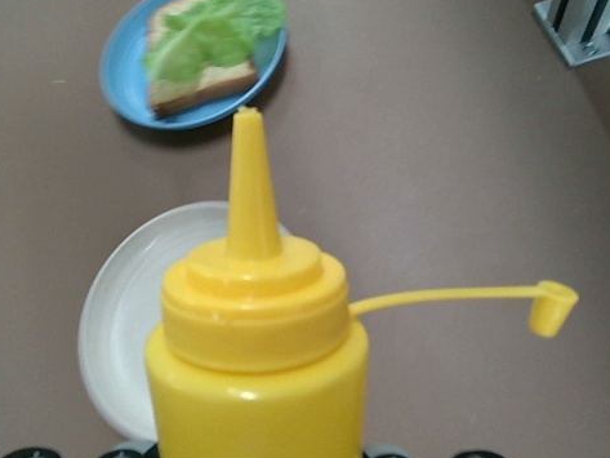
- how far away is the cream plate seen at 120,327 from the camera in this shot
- 0.424 meters
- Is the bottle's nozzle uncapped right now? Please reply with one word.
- Yes
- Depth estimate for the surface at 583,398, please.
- 0.338 meters
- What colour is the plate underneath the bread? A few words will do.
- Bright blue
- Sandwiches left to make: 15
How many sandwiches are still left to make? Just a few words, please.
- 15 sandwiches
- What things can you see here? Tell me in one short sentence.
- I can see a yellow squeeze bottle, a white plate, and a blue plate holding bread topped with lettuce.
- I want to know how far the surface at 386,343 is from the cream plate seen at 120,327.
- 0.225 meters
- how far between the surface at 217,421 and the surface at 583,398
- 0.331 meters
